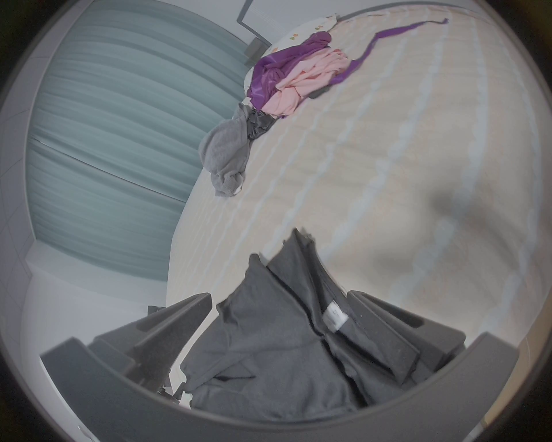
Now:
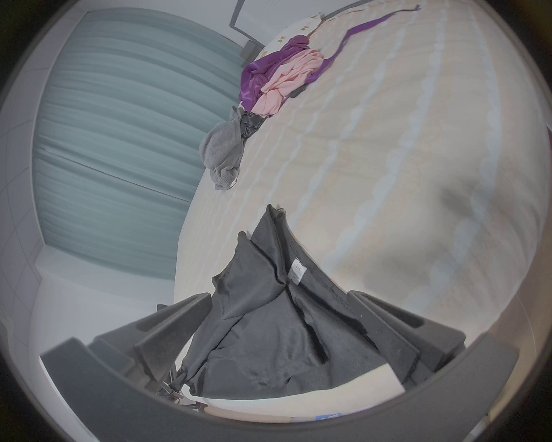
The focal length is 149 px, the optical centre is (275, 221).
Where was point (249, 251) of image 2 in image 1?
[265, 280]
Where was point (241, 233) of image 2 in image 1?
[253, 256]
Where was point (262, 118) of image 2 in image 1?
[273, 119]
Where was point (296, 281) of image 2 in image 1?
[332, 329]
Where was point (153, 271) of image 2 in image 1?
[144, 272]
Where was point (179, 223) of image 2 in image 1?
[173, 223]
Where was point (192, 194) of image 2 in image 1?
[187, 194]
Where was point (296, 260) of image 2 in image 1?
[333, 304]
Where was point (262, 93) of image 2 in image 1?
[277, 90]
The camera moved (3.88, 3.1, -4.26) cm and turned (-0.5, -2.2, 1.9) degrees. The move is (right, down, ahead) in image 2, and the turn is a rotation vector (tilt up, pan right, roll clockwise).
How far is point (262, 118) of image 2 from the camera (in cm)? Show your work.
Match in image 1: (273, 119)
Lens distortion: too large to triangulate
Depth: about 40.0 cm
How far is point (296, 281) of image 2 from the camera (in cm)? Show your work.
Match in image 1: (332, 329)
Lens distortion: too large to triangulate
Depth: about 15.6 cm
